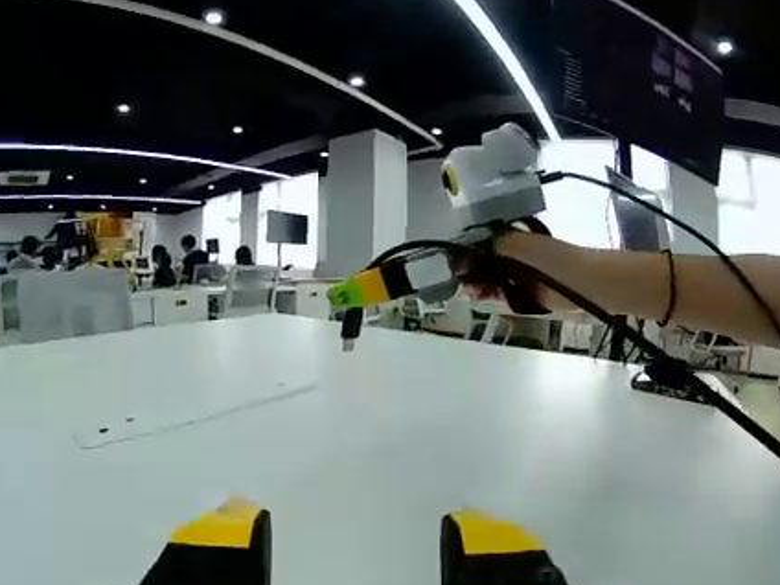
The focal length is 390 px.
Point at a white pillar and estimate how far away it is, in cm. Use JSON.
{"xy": [365, 214], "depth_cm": 438.7}
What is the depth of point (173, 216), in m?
5.985
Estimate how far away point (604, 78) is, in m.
0.551
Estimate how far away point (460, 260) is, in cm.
27.9
